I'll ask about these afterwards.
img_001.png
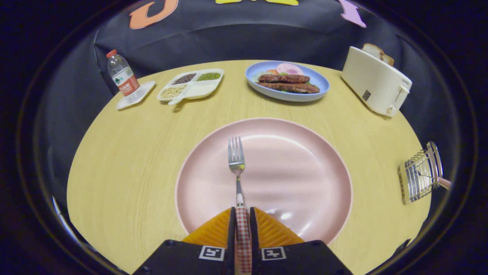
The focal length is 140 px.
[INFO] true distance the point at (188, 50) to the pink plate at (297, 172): 654 mm.
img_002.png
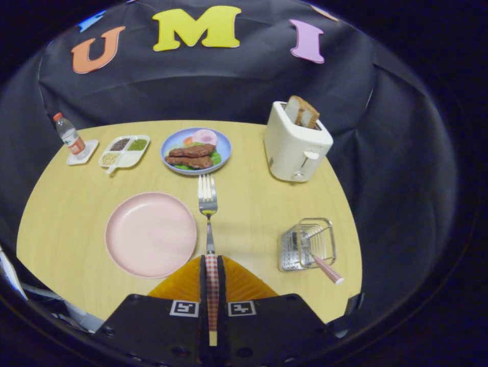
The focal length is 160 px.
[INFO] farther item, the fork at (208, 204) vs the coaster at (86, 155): The coaster.
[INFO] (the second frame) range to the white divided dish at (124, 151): 402 mm.
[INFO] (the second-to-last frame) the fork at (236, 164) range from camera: 174 mm.
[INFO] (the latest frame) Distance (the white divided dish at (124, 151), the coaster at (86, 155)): 180 mm.
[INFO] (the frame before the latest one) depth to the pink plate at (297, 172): 161 mm.
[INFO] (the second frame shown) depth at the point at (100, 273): 180 mm.
